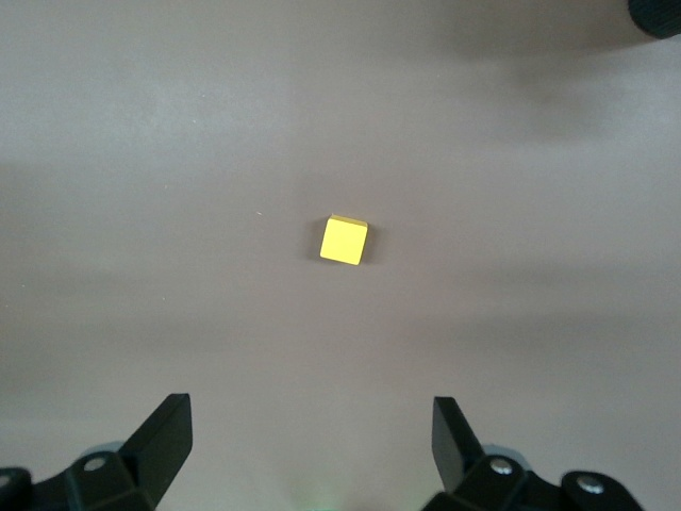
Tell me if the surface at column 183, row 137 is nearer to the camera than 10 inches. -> no
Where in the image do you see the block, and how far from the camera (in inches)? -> column 343, row 240, 20.0 inches
